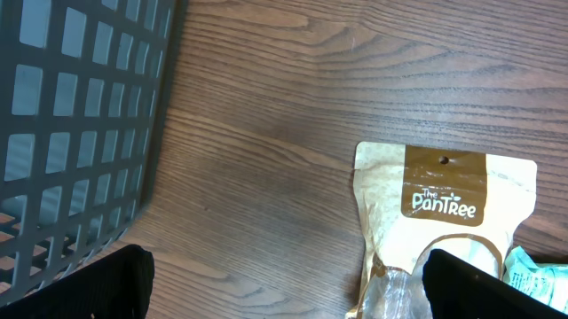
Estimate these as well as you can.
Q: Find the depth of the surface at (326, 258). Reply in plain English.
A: Its depth is about 30.0 centimetres.
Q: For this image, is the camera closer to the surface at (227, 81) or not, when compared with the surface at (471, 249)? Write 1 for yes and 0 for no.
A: 0
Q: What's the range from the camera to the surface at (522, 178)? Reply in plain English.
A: It's 25.0 centimetres away.
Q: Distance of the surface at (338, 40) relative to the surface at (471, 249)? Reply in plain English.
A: Approximately 22.5 centimetres.
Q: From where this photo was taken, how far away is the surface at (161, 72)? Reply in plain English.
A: 26.6 centimetres or so.
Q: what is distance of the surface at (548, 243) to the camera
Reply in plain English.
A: It's 25.7 centimetres away.
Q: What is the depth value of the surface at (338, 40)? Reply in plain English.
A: Looks like 27.3 centimetres.
